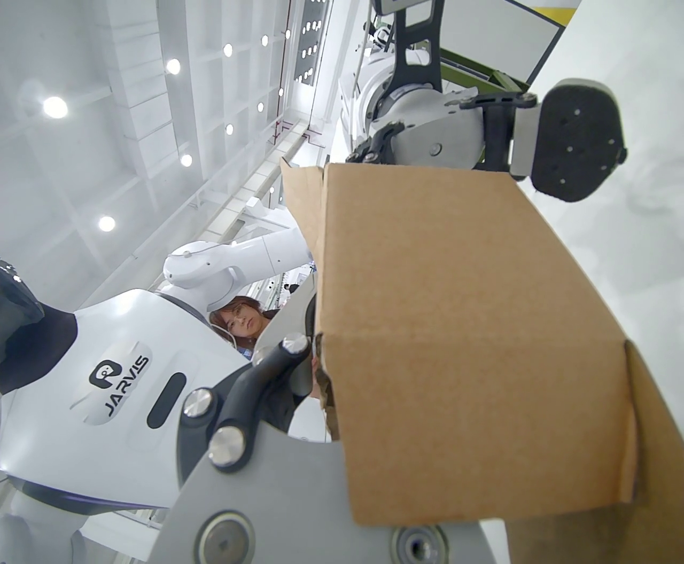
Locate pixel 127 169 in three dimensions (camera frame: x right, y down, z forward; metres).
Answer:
(-3.489, -1.624, 4.071)

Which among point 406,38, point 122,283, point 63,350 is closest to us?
point 406,38

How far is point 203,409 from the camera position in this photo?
2.65 inches

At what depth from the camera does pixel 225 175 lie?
18.927ft

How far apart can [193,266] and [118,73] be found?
500.6 centimetres

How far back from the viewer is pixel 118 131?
3778mm

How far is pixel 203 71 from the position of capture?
4252 millimetres

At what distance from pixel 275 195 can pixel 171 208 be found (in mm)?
2399

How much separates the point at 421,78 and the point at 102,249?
18.002 feet

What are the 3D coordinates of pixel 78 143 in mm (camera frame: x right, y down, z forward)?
(-3693, -1767, 3358)

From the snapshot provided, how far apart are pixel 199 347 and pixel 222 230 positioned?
5768 mm

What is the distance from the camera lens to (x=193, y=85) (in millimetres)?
4178

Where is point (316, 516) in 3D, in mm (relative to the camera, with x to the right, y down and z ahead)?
(-4, 50, 47)

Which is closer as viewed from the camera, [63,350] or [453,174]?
[453,174]

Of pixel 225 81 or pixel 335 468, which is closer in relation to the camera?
pixel 335 468

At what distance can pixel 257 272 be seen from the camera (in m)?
0.527

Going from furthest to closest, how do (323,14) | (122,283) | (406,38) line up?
(323,14) > (122,283) > (406,38)

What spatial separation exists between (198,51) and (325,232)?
5.791m

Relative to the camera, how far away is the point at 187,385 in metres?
0.335

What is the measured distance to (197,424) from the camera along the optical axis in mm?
65

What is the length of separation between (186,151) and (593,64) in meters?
5.864

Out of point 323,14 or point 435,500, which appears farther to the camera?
point 323,14

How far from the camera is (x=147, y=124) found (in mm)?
4003
